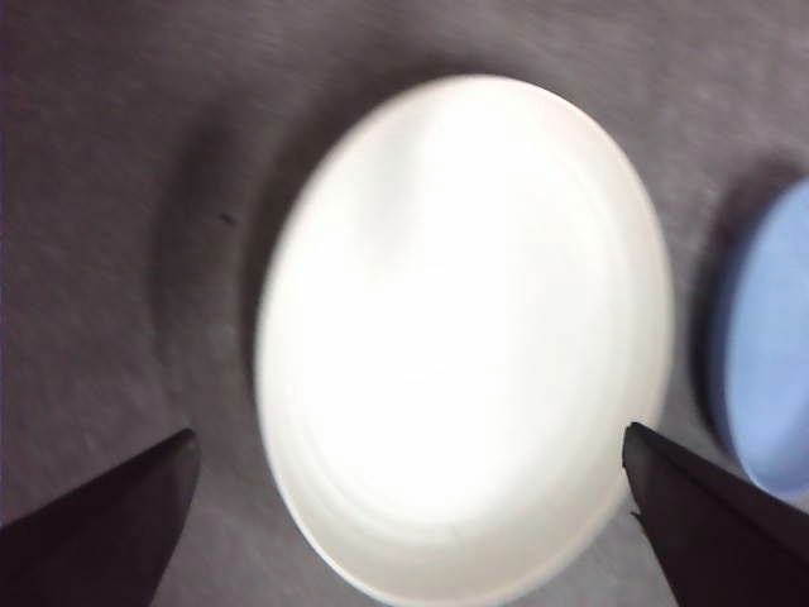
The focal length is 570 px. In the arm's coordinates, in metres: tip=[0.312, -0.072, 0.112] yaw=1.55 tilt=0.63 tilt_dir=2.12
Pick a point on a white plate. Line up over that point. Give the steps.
White plate: at (464, 342)
Going straight down, the gripper lands at: (290, 385)
Error right in the picture ≈ 0.081 m
Error up in the picture ≈ 0.009 m
Picture right, in the arm's axes = (cos(yaw), sin(yaw)) = (cos(1.55), sin(1.55)) = (0.021, 1.000)
Picture up, in the arm's axes = (-sin(yaw), cos(yaw)) = (-1.000, 0.021)
Move = error right · picture right + error up · picture up = 0.081 · (0.021, 1.000) + 0.009 · (-1.000, 0.021) = (-0.007, 0.081) m
New position = tip + move = (0.312, -0.072) + (-0.007, 0.081) = (0.305, 0.009) m
Length of the move = √((-0.007)² + 0.081²) = 0.081 m
Lined up before moving (within 0.02 m)? 0.081 ≥ 0.02, so no
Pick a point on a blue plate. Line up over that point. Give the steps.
Blue plate: at (760, 367)
Going straight down, the gripper lands at: (290, 385)
Error right in the picture ≈ 0.314 m
Error up in the picture ≈ -0.020 m (measured parallel to the ground, though from here the point appears above the landing spot)
Picture right, in the arm's axes = (cos(yaw), sin(yaw)) = (cos(1.55), sin(1.55)) = (0.021, 1.000)
Picture up, in the arm's axes = (-sin(yaw), cos(yaw)) = (-1.000, 0.021)
Move = error right · picture right + error up · picture up = 0.314 · (0.021, 1.000) + (-0.020) · (-1.000, 0.021) = (0.027, 0.314) m
New position = tip + move = (0.312, -0.072) + (0.027, 0.314) = (0.339, 0.242) m
Length of the move = √(0.027² + 0.314²) = 0.315 m
Lined up before moving (within 0.02 m)? 0.315 ≥ 0.02, so no
